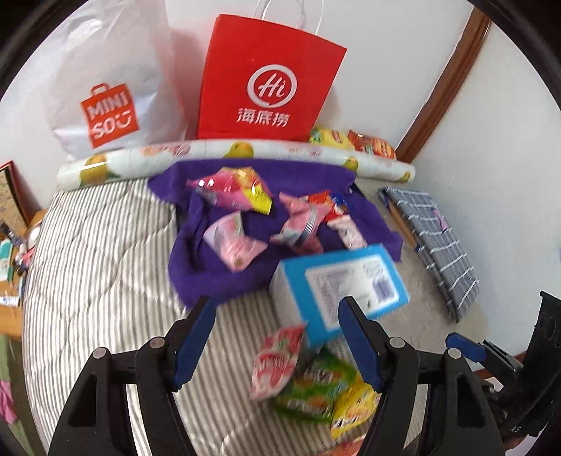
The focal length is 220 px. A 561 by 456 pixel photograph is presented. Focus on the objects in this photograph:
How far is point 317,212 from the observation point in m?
0.271

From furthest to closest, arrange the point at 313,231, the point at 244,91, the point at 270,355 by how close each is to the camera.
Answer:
1. the point at 244,91
2. the point at 313,231
3. the point at 270,355

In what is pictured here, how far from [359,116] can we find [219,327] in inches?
24.70

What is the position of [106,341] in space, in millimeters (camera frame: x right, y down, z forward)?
(-180, 103, 157)

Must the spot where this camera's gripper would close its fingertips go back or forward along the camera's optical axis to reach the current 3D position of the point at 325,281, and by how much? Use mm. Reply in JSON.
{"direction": "forward", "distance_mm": 78}

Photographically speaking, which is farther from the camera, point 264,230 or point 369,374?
point 264,230

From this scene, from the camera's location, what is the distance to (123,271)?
0.689ft

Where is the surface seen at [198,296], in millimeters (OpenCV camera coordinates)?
(-78, 52, 200)

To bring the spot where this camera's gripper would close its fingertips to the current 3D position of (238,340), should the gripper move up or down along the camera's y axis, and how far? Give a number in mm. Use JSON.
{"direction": "down", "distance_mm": 67}

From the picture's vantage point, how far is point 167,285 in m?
0.220

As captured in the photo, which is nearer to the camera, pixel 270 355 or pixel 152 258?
pixel 270 355

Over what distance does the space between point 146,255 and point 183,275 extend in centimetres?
8.3

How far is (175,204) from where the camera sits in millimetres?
249

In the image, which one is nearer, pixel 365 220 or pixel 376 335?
pixel 376 335

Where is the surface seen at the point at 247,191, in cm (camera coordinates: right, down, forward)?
(-3.6, -6.5, 26.0)

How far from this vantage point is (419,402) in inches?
7.79

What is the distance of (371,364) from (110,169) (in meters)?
0.378

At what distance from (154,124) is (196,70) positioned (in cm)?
16.3

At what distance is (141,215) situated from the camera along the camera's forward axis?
0.853ft

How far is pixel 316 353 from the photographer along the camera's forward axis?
0.715 feet

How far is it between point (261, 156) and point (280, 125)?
0.086m

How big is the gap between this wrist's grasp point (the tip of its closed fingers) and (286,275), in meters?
0.074

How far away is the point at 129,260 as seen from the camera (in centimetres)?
22.0

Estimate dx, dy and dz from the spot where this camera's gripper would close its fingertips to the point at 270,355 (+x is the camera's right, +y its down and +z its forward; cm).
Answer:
(-0.5, 6.3, 4.2)

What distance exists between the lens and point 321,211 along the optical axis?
10.98 inches

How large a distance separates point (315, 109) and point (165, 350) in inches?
17.02

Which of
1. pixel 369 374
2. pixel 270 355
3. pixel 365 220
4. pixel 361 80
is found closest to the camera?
pixel 369 374
